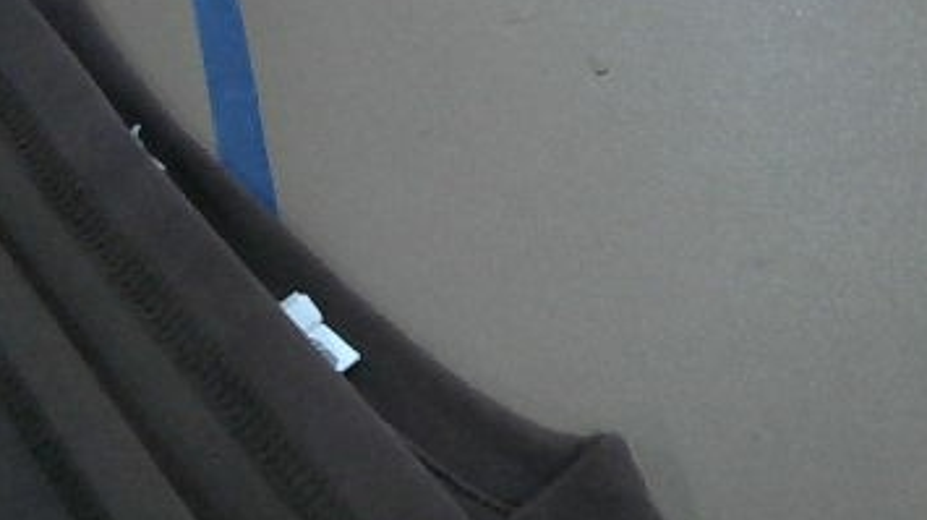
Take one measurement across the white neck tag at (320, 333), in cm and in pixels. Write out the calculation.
Physical span ≈ 1.9 cm
Edges: (289, 297), (352, 370)
Span in pixels = √((352 − 289)² + (370 − 297)²) = 96 px
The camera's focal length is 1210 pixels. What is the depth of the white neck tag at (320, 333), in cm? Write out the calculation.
Depth = focal length × physical span ÷ span in pixels = 1210 × 1.9 ÷ 96 = 23.9 cm
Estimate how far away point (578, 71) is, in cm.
24.3
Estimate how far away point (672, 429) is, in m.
0.211
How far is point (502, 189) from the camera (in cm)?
23.5
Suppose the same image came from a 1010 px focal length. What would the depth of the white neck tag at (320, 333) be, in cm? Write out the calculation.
Depth = focal length × physical span ÷ span in pixels = 1010 × 1.9 ÷ 96 = 20.0 cm
